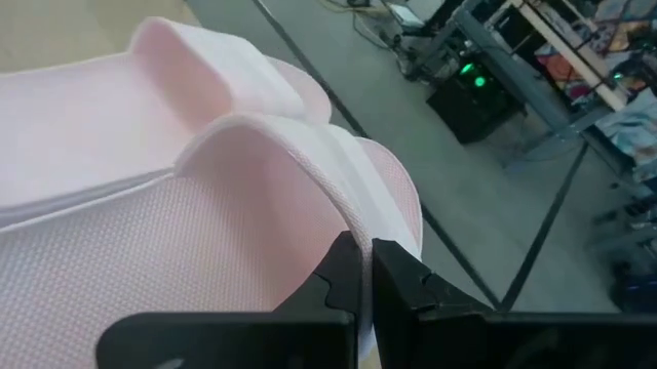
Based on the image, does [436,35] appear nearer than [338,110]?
No

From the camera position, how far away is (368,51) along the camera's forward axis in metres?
2.523

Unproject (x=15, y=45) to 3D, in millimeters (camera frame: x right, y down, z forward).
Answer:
(-191, -86, 201)

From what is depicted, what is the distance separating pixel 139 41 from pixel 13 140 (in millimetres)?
89

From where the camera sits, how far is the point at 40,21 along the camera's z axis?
21.8 cm

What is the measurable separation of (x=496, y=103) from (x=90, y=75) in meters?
2.544

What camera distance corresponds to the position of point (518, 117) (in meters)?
2.599

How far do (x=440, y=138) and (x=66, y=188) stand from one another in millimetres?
2438

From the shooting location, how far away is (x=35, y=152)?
0.149 metres

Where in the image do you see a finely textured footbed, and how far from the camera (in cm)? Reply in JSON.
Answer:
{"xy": [154, 277], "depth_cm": 11.7}

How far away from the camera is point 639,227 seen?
8.676ft

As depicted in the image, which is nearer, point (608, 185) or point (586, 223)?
point (586, 223)

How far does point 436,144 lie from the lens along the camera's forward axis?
2.316 metres

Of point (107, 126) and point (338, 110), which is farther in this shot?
point (338, 110)

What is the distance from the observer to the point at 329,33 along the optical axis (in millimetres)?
2387

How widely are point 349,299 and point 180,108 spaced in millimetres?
181

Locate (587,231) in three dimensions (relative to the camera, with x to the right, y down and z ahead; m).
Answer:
(2.197, 0.378, 2.801)

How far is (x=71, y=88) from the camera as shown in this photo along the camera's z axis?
178 mm
